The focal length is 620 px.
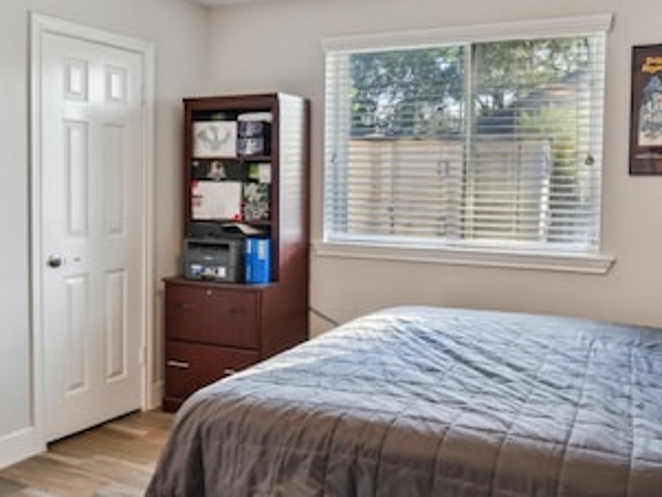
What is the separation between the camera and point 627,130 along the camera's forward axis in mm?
2923

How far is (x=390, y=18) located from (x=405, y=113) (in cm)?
56

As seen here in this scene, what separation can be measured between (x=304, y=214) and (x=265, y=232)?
268 millimetres

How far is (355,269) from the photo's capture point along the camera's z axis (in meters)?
3.80

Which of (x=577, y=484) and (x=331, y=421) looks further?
(x=331, y=421)

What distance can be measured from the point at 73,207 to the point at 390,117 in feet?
5.84

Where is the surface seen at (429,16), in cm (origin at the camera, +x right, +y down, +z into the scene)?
(57, -132, 338)

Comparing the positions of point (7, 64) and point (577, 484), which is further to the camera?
point (7, 64)

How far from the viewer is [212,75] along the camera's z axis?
13.8 ft

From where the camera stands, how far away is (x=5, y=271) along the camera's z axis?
319cm

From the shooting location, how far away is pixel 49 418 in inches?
135

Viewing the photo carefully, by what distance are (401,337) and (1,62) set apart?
7.37 ft

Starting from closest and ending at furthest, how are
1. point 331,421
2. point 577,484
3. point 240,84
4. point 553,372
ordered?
point 577,484
point 331,421
point 553,372
point 240,84

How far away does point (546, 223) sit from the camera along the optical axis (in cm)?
321

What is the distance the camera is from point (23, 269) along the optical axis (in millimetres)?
3262

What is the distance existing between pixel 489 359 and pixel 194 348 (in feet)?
6.56

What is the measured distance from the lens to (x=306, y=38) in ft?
12.5

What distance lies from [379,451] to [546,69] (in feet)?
7.48

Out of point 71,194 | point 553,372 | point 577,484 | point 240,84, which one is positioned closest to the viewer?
point 577,484

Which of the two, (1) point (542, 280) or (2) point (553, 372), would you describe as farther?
(1) point (542, 280)

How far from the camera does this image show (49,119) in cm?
327

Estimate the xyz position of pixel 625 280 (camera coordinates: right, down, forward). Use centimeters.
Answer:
(151, 16, 301)

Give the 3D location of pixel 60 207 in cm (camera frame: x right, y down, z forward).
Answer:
(-135, -23, 338)
